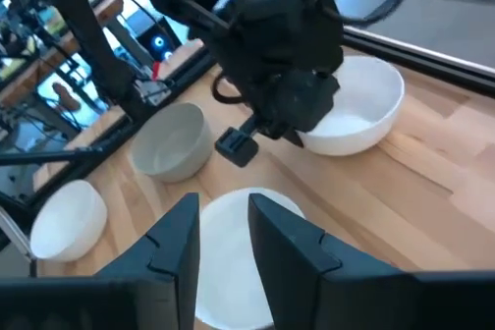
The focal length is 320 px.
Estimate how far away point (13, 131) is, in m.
1.789
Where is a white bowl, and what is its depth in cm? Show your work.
Location: (357, 101)
Edge pixels: (330, 155), (386, 61)
Apparent span = sqrt((386 - 330)^2 + (155 - 61)^2) = 109 px
Physical span ≈ 14.0 cm
Distance from the camera = focal length * physical span / apparent span = 320 * 14.0 / 109 = 41.1 cm
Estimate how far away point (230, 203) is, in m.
0.382
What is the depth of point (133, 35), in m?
1.971
